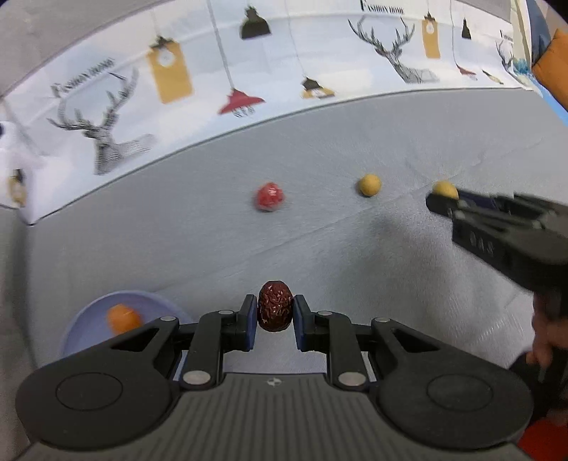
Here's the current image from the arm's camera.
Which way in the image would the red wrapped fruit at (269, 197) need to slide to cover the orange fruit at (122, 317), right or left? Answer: Left.
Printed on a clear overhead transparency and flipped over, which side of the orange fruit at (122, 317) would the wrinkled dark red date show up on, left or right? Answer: Left.
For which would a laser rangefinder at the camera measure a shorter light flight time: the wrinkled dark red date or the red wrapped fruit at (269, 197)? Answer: The wrinkled dark red date.
